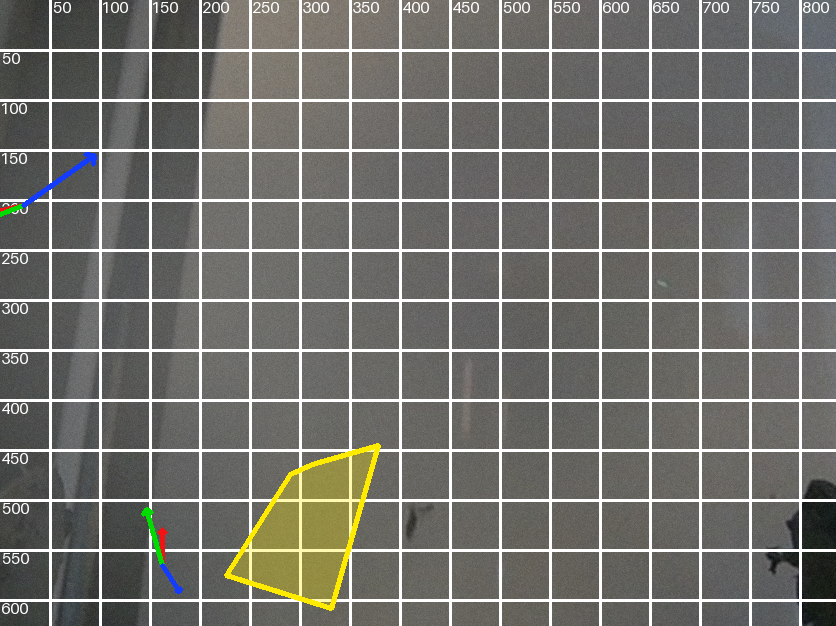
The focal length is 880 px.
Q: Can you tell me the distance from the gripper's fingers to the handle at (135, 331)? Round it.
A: 0.07 meters
